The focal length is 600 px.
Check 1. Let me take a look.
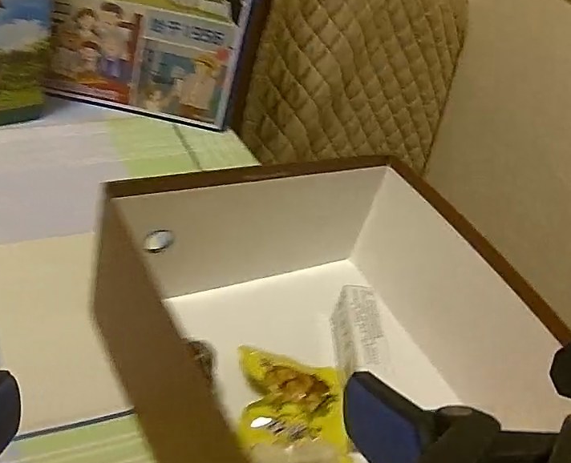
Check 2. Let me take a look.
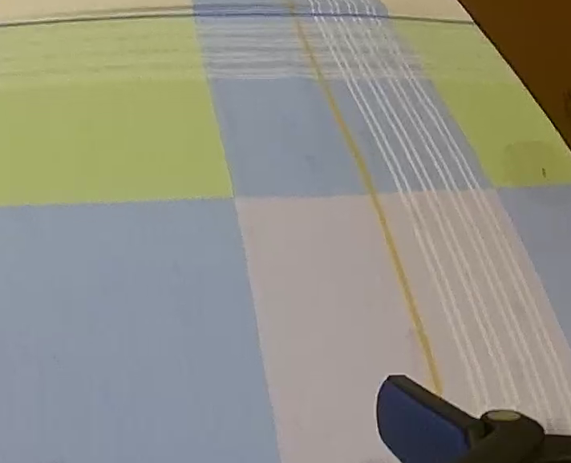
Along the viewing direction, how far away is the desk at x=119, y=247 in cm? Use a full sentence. Measured from the camera, the desk at x=119, y=247 is 25.5 centimetres away.
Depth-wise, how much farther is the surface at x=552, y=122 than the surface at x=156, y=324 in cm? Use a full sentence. Along the optical axis, the surface at x=552, y=122 is offset behind the surface at x=156, y=324 by 13.7 centimetres.
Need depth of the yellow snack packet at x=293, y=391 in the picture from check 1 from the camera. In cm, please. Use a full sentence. The range from the camera to the yellow snack packet at x=293, y=391 in the picture from check 1 is 39.0 centimetres.
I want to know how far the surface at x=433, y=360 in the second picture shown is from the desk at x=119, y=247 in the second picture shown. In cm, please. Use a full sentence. The real-world distance between the surface at x=433, y=360 in the second picture shown and the desk at x=119, y=247 in the second picture shown is approximately 14.5 centimetres.
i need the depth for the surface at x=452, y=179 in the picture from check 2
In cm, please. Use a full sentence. Along the camera's viewing axis, the surface at x=452, y=179 in the picture from check 2 is 31.8 centimetres out.
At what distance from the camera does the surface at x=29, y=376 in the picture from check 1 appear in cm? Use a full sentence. The distance between the lens and the surface at x=29, y=376 in the picture from check 1 is 35.7 centimetres.
